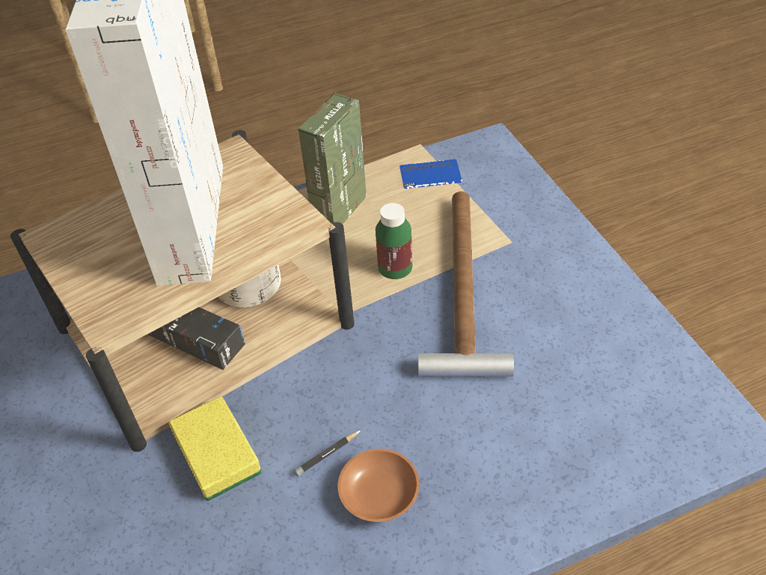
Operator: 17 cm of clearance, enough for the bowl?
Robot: Yes
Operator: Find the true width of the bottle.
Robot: ~4.3 cm
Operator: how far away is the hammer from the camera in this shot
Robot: ~103.6 cm
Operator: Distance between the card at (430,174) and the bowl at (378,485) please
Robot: ~51.7 cm
